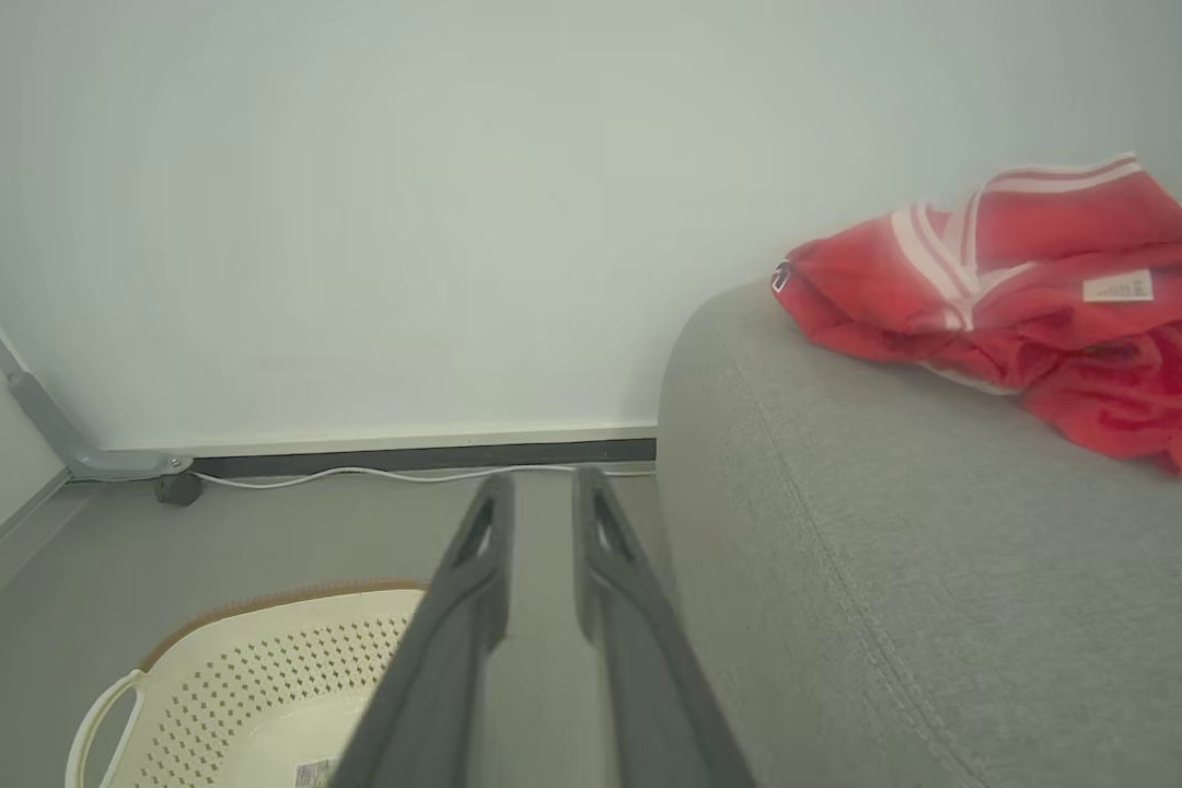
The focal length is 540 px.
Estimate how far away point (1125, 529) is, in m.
0.214
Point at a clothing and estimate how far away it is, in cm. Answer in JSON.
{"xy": [1040, 285], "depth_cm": 24.8}
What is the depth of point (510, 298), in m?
0.725
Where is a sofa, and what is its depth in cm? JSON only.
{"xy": [930, 601], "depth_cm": 22.3}
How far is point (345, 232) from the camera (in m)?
0.683
